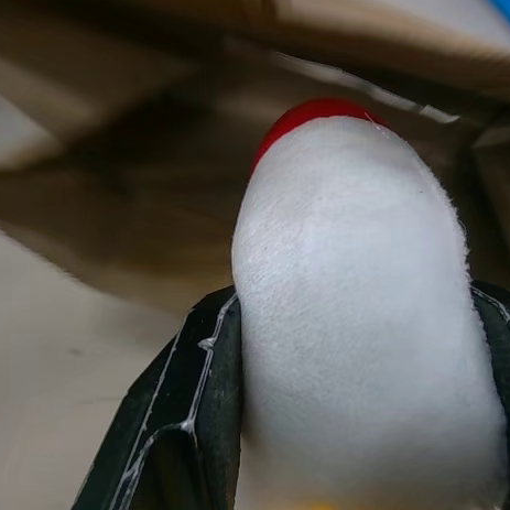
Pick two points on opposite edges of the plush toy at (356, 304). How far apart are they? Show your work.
Actual size ~ 4.0 cm
Endpoints: (241, 307), (471, 303)
Apparent size = sqrt((471 - 241)**2 + (307 - 303)**2) = 230 px
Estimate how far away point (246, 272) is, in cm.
7.9
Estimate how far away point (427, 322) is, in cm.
6.7
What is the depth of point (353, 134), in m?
0.09
